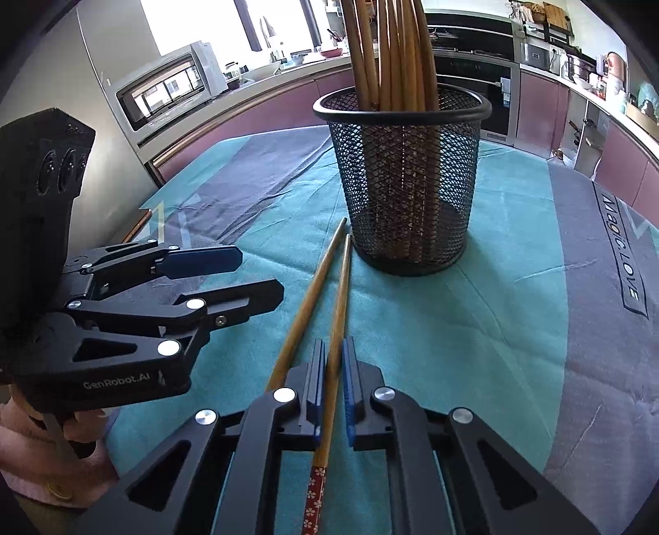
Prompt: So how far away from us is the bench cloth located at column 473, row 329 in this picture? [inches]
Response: 4.6 in.

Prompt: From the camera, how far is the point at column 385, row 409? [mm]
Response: 73 mm.

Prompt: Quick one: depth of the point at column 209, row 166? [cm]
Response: 34.8 cm.

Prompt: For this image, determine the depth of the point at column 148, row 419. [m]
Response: 0.121 m.

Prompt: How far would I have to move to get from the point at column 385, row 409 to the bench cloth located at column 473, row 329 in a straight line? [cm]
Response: 7.5 cm.

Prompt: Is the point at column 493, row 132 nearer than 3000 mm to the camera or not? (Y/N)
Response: Y.

